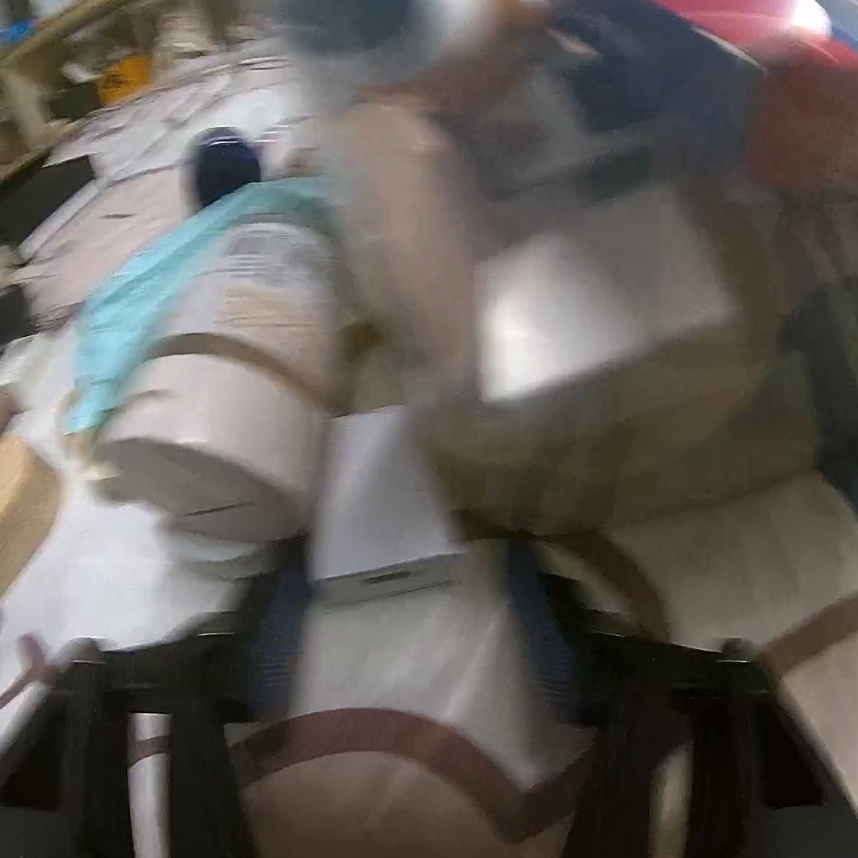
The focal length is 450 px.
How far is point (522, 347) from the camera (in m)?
0.066
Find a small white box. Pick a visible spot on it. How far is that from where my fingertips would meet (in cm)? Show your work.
Where the fingertips would meet: at (411, 545), depth ≈ 12.9 cm
Small white box: at (383, 520), depth ≈ 10.5 cm
Forward = object depth − fingertip depth = 10.5 − 12.9 = -2.4 cm
Right of the fingertips ≈ -0.7 cm
Down from the fingertips ≈ -1.3 cm
Distance = √(forward² + right² + down²) = √((-2.4)² + (-0.7)² + (-1.3)²) = 2.8 cm
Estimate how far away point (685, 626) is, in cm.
9.2
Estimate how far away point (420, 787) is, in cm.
7.9
